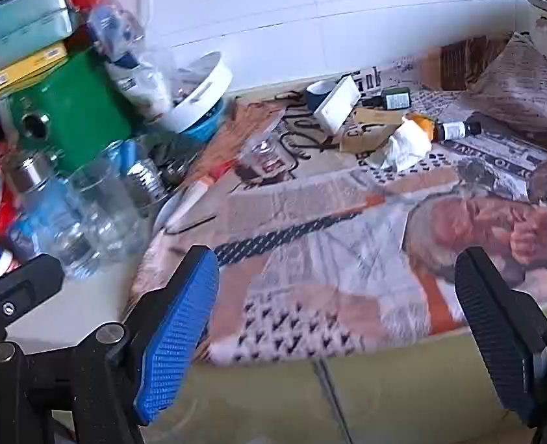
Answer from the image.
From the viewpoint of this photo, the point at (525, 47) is 527 millimeters away.
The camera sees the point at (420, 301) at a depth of 375 millimeters.
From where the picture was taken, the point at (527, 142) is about 506 millimeters away.
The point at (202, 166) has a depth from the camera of 606 millimeters.
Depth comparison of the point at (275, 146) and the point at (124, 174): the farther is the point at (275, 146).
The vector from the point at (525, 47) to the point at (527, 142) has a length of 182 millimeters.
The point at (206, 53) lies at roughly 723 millimeters from the camera.
